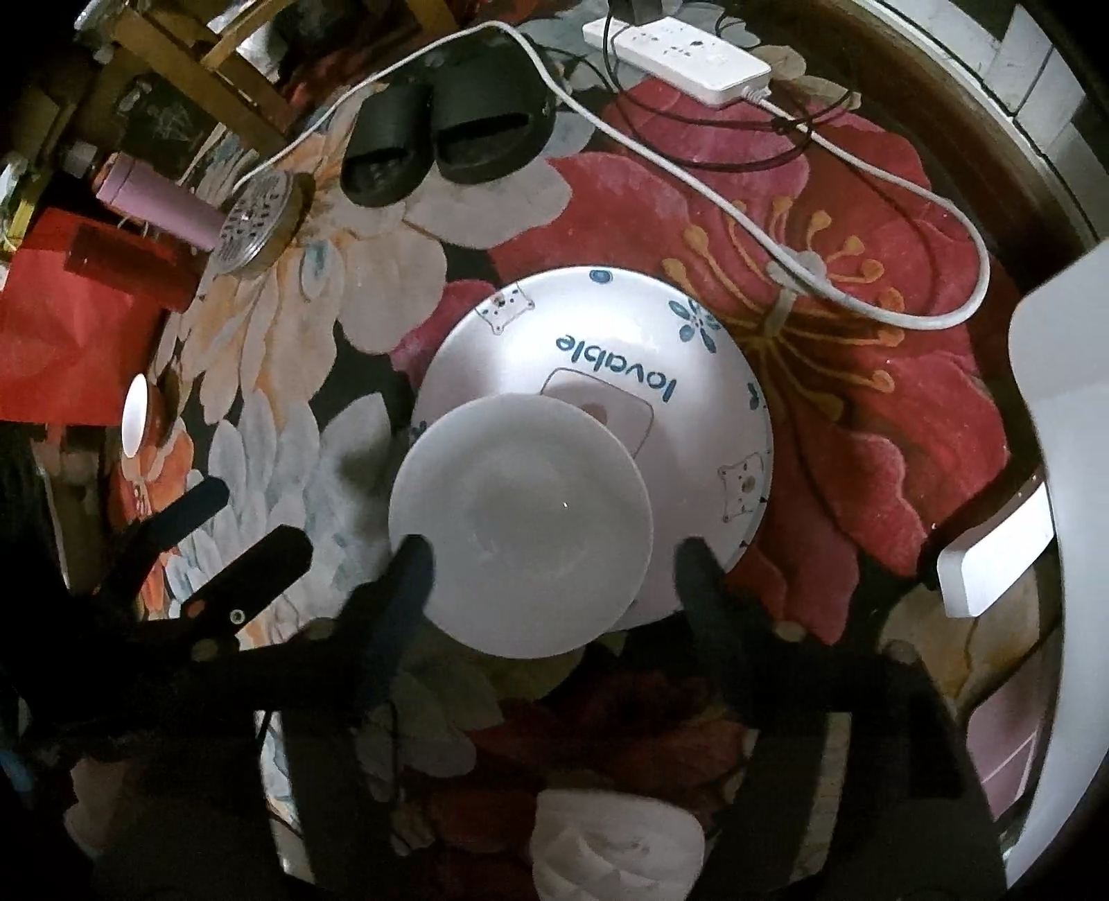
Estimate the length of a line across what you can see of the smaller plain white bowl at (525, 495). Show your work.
True span ≈ 11.2 cm
Opposite edges: (465, 404), (582, 645)
Apparent span = √((582 - 465)² + (645 - 404)²) = 268 px
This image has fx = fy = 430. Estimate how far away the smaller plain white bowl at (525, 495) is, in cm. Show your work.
Depth = focal length × true span / apparent span = 430 × 11.2 / 268 = 18.0 cm
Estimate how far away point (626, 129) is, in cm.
27.9
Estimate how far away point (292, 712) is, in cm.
5.7
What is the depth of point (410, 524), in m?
0.180
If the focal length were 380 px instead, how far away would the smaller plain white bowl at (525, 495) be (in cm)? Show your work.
Depth = focal length × true span / apparent span = 380 × 11.2 / 268 = 15.9 cm
